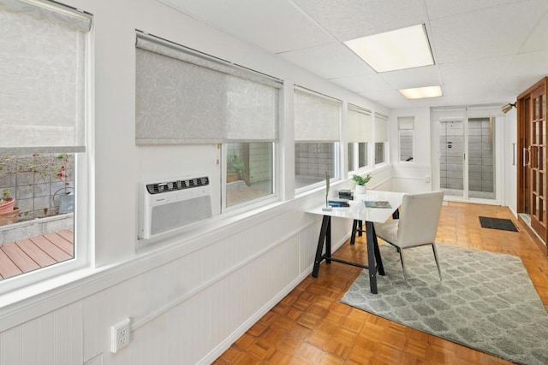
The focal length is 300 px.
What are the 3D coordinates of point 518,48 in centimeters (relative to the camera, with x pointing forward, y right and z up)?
(257, 207, 114)

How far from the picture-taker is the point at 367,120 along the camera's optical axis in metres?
5.43

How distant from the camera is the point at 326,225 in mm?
3275

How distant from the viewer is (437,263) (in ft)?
10.3

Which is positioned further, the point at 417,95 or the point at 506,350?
the point at 417,95

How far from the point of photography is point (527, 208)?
5074mm

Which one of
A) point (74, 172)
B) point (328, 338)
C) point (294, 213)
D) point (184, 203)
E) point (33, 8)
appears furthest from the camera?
point (294, 213)

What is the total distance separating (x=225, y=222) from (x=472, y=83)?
3.87 meters

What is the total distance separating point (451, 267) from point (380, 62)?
242 cm

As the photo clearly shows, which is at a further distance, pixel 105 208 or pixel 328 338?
pixel 328 338

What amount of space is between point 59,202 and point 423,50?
2.90m

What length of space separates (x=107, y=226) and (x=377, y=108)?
554 cm

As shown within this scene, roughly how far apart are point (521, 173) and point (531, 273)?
103 inches

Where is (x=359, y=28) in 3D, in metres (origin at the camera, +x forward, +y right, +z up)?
(2.10, 0.59, 1.07)

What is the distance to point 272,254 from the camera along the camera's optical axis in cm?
268

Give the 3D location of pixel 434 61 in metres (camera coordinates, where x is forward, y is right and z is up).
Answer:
(2.98, 1.58, 1.19)

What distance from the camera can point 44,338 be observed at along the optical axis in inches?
47.8

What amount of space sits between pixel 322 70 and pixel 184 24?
1.76m

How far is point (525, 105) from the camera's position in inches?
194

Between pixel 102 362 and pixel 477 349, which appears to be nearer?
pixel 102 362

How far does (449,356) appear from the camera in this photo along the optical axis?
6.79ft

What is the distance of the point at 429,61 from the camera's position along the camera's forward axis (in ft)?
9.83

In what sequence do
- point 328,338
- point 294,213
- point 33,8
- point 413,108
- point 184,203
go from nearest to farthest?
point 33,8 → point 184,203 → point 328,338 → point 294,213 → point 413,108
